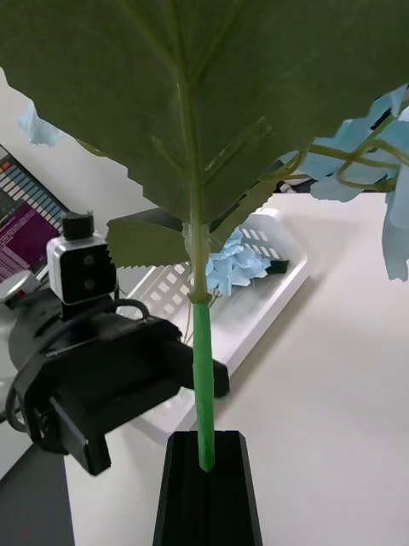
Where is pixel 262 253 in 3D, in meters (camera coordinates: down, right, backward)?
(-0.037, 0.112, -0.606)

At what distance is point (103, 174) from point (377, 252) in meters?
1.934

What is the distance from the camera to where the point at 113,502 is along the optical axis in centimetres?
48.9

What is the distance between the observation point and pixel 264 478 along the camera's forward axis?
368mm

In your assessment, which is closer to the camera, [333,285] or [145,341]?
[145,341]

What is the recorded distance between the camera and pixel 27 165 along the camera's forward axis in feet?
6.242

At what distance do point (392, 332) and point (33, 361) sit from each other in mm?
370

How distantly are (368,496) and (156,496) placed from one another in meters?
0.275

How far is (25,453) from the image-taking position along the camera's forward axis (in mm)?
2330

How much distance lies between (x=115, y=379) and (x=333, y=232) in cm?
45.9

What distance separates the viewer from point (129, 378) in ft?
0.790

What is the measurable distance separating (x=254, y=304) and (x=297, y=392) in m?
0.182

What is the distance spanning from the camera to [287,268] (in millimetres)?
561

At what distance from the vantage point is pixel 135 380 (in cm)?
24.4

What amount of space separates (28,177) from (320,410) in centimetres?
202.8

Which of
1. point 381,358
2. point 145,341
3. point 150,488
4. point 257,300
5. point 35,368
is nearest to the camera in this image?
point 35,368

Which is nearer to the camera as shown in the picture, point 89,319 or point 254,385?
point 89,319

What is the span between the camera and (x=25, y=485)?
6.836 ft

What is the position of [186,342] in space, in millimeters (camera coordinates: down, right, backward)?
(126, -26, -618)

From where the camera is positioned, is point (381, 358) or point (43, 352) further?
point (381, 358)

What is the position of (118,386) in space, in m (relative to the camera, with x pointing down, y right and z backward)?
(0.079, -0.058, -0.235)

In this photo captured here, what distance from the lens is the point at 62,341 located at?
0.233m

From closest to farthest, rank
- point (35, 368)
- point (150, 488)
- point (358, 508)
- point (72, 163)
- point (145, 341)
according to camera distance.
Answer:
point (35, 368) → point (145, 341) → point (358, 508) → point (150, 488) → point (72, 163)
